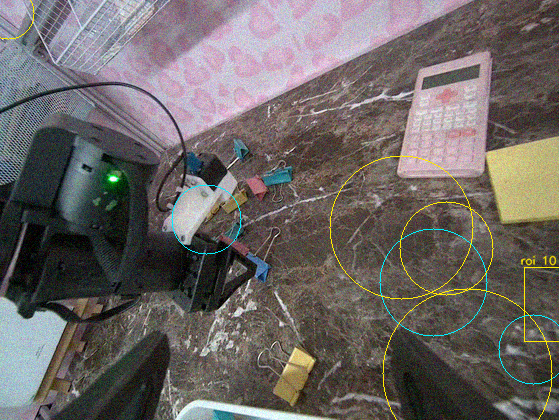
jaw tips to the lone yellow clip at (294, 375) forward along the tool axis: 9 cm
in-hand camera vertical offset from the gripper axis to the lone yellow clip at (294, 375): down 18 cm
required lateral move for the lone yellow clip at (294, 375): right
